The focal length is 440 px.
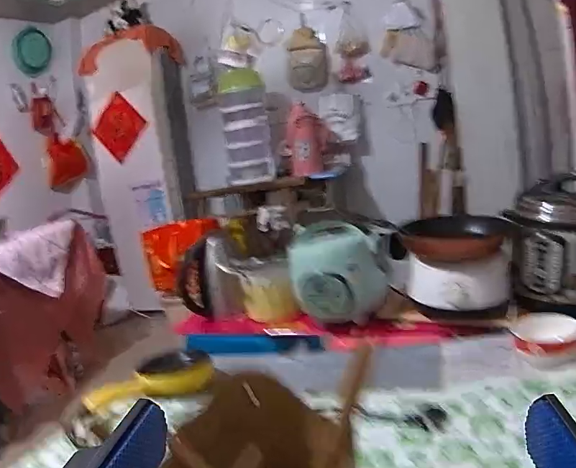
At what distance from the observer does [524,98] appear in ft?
6.430

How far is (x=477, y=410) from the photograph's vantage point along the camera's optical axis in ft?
1.665

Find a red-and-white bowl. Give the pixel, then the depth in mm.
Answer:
(548,330), 613 mm

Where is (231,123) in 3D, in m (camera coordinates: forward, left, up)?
(2.252, 0.303, 0.577)

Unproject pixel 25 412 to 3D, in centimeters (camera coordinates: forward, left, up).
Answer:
(154.2, 115.4, -71.5)

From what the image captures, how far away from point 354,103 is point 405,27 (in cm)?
52.7

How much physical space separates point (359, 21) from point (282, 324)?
76.24 inches

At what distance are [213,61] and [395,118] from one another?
115.7cm

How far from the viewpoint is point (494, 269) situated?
83.4 centimetres

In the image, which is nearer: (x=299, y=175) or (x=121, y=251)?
(x=299, y=175)

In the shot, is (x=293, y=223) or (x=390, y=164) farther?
(x=390, y=164)

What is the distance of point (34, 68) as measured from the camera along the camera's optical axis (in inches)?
103.39

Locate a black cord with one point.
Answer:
[404,414]

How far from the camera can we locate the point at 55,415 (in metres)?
1.628

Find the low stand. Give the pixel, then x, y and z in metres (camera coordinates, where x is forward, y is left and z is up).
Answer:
(346, 330), at (0.954, -0.129, -0.212)

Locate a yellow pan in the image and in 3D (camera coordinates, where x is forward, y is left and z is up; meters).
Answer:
[174,371], at (0.764, 0.213, -0.245)

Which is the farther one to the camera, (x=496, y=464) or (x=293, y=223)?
(x=293, y=223)

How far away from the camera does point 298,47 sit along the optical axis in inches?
94.09

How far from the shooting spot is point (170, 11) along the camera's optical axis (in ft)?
8.551

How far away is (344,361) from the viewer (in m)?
0.795

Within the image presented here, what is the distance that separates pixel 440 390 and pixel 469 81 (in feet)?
6.223
